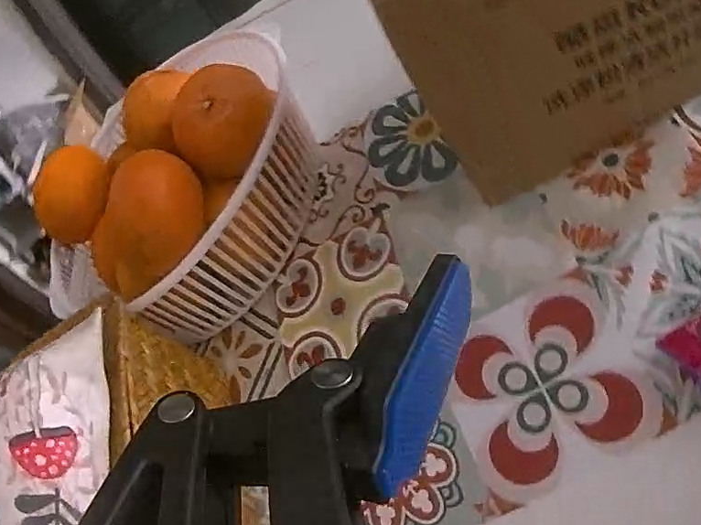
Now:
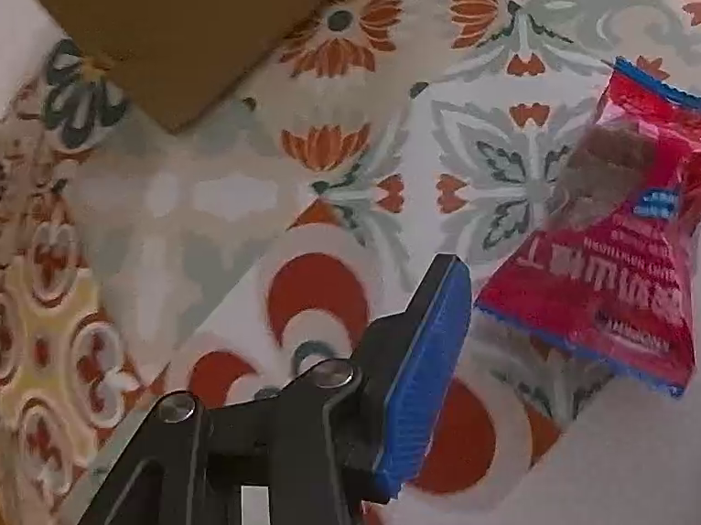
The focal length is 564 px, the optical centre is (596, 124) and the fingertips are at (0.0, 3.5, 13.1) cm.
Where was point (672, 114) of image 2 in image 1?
out of view
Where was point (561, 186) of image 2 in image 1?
out of view
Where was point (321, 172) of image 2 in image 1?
[583, 251]
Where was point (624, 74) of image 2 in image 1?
out of view
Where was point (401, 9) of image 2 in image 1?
[651, 164]
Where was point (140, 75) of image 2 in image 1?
[483, 173]
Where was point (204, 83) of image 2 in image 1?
[517, 181]
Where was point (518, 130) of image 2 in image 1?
out of view
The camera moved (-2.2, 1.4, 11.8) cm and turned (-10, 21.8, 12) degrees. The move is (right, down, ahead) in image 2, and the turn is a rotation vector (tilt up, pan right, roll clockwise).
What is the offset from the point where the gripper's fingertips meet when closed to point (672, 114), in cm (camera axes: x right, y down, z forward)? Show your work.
Match in image 1: out of view, so can't triangulate
Estimated depth: about 14.3 cm
Right of the camera = (x - centre x) * depth / focal length = (672 - 596) * 14.3 / 564 = 1.9 cm
Down from the camera = (y - centre y) * depth / focal length = (114 - 124) * 14.3 / 564 = -0.3 cm
From the fingertips = (right, down, depth) - fingertips = (1.9, -0.3, 14.3) - (0.0, 3.5, 13.1) = (1.9, -3.8, 1.2) cm
If I closed now, would that point be between the fingertips? no
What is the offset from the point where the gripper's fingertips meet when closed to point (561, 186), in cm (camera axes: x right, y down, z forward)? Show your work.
Match in image 1: out of view, so can't triangulate
Estimated depth: about 14.0 cm
Right of the camera = (x - centre x) * depth / focal length = (561 - 596) * 14.0 / 564 = -0.9 cm
Down from the camera = (y - centre y) * depth / focal length = (186 - 124) * 14.0 / 564 = 1.5 cm
From the fingertips = (right, down, depth) - fingertips = (-0.9, 1.5, 14.0) - (0.0, 3.5, 13.1) = (-0.9, -2.0, 0.9) cm
If I closed now, would that point be between the fingertips? maybe
